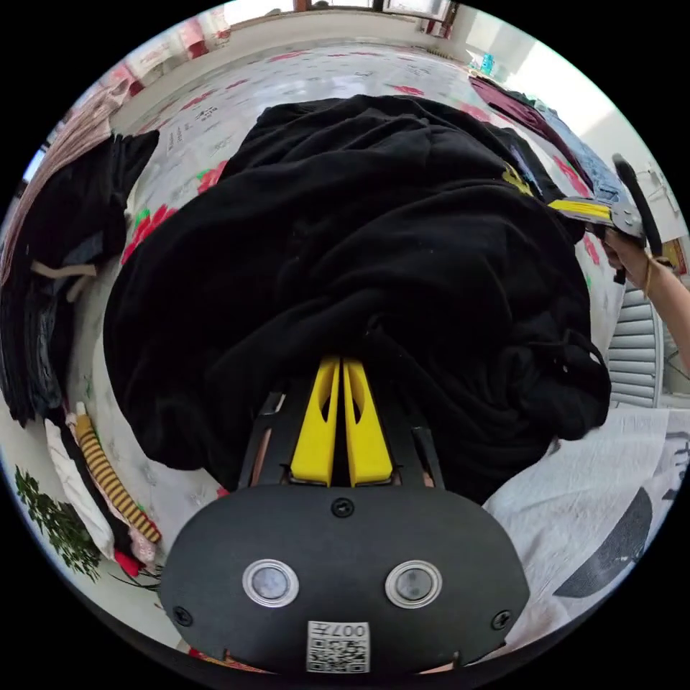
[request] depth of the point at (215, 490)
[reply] 166 mm
